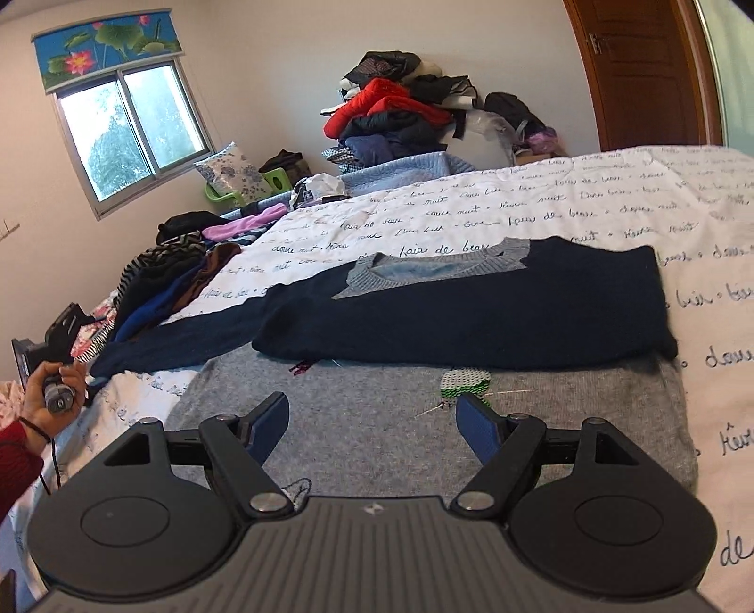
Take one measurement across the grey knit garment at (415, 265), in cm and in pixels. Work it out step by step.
Physical size ≈ 21.1 cm
Edges: (346, 277), (529, 247)
Size in pixels = sqrt((529 - 346)^2 + (277 - 247)^2) = 185 px
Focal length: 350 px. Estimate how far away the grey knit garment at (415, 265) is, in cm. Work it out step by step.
Distance = focal length * physical size / size in pixels = 350 * 21.1 / 185 = 39.9 cm
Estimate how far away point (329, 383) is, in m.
0.283
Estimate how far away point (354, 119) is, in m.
1.724
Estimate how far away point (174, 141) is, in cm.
207.5
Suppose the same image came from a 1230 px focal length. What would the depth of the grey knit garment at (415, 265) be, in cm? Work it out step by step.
Distance = focal length * physical size / size in pixels = 1230 * 21.1 / 185 = 140.3 cm
